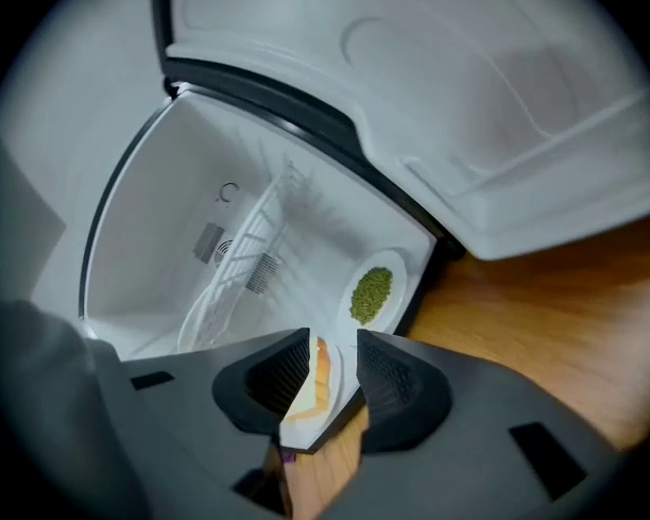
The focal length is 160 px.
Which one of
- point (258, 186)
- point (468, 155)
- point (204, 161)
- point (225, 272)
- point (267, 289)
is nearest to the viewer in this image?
point (468, 155)

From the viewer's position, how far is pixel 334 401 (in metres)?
0.177

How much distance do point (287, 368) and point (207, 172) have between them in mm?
376

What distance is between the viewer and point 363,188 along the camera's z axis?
170 mm

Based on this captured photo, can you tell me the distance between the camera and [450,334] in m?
0.154

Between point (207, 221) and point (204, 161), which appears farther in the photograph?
point (207, 221)

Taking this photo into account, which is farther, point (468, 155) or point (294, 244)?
point (294, 244)

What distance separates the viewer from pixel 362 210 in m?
0.217

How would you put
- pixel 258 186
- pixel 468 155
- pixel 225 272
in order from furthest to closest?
pixel 258 186 → pixel 225 272 → pixel 468 155

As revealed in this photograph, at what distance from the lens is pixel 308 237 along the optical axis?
0.368 m

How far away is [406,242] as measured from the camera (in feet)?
0.747

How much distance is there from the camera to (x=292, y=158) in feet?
0.587

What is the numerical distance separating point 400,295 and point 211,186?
42.6cm

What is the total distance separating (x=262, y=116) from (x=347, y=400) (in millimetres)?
358

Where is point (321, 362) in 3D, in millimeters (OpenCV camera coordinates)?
(-7, 157, 225)

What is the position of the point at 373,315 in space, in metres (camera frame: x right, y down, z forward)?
(0.072, 0.083, 0.229)

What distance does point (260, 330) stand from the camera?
356mm

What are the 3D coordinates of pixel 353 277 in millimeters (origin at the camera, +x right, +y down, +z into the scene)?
(62, 38, 350)

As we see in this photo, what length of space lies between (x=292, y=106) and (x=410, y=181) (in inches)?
4.44

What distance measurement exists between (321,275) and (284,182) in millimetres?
226

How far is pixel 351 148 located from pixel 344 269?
29.2cm

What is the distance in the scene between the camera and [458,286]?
0.577 feet
